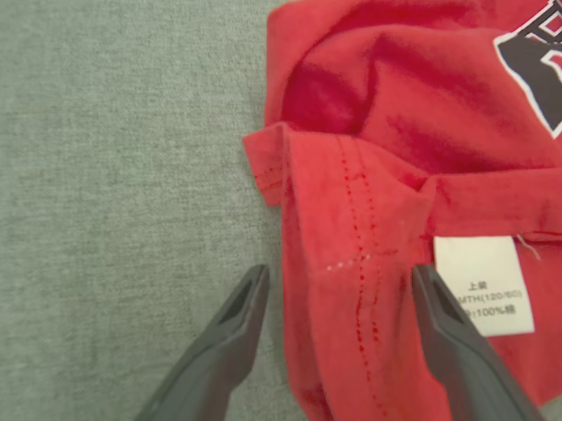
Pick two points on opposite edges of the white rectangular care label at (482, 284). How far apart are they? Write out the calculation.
True span ≈ 2.9 cm
Endpoints: (471, 237), (495, 335)
Span in pixels = √((495 - 471)² + (335 - 237)²) = 101 px
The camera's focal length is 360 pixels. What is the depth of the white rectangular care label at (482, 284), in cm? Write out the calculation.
Depth = focal length · true span / span in pixels = 360 · 2.9 / 101 = 10.3 cm
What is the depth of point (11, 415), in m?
0.082
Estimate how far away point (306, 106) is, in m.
0.104
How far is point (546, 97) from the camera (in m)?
0.124
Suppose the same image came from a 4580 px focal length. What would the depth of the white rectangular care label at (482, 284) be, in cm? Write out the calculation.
Depth = focal length · true span / span in pixels = 4580 · 2.9 / 101 = 131.5 cm
